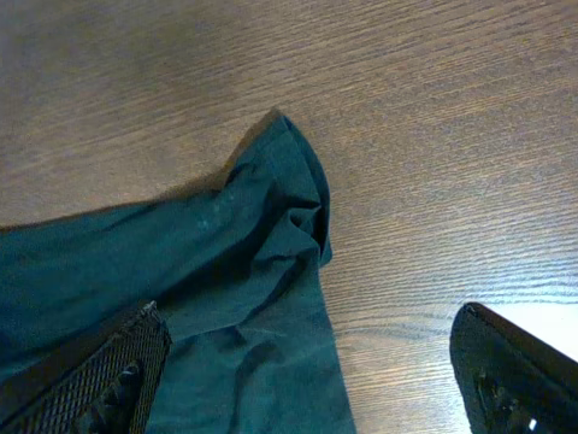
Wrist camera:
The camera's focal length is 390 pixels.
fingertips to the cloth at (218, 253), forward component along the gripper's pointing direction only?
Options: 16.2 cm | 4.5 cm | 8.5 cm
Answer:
16.2 cm
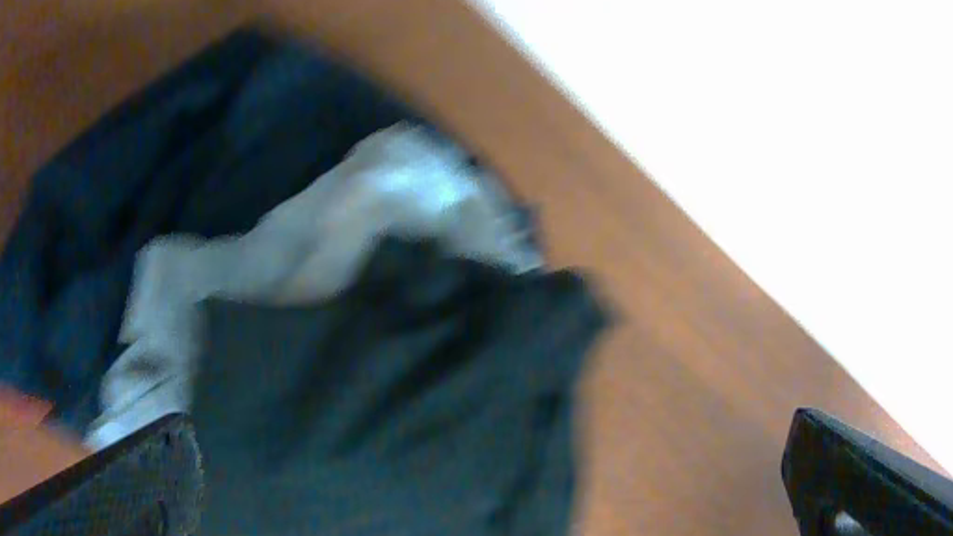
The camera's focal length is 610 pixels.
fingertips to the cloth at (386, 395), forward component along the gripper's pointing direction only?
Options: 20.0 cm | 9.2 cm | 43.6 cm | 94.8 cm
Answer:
9.2 cm
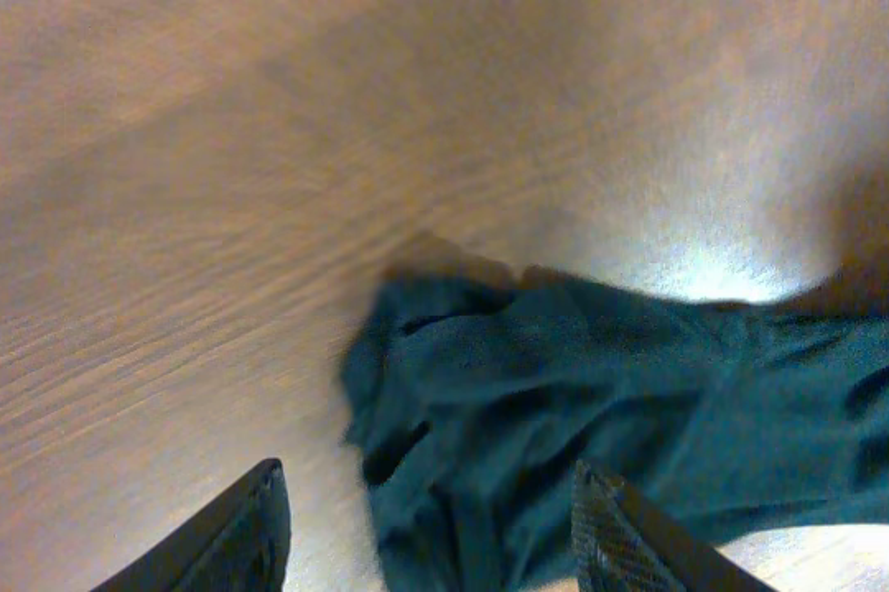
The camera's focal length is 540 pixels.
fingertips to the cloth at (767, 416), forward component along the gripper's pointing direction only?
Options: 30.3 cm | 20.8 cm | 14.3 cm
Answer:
14.3 cm
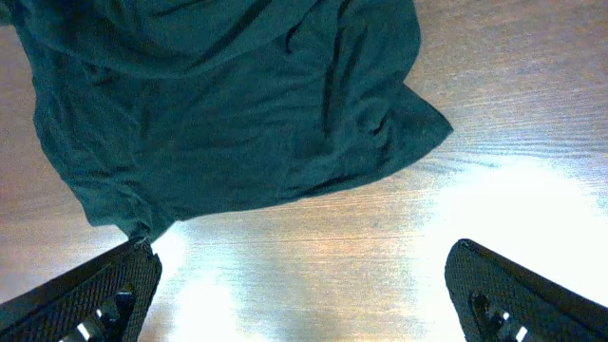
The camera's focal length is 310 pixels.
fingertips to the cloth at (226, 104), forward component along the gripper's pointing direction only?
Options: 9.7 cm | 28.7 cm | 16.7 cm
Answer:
28.7 cm
